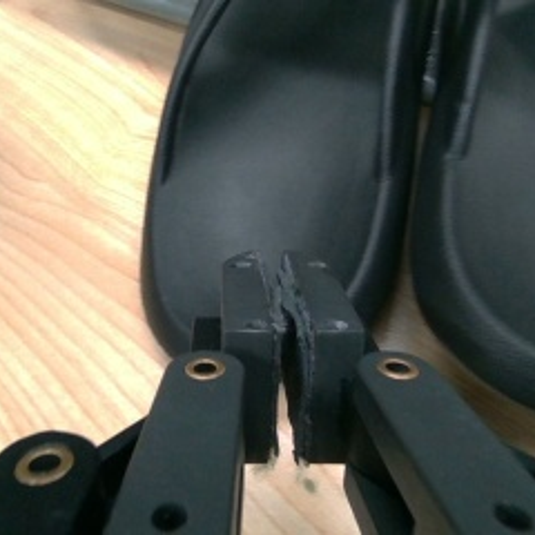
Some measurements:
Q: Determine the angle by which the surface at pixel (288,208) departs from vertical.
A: 80°
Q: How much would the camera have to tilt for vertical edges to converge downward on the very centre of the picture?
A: 33°
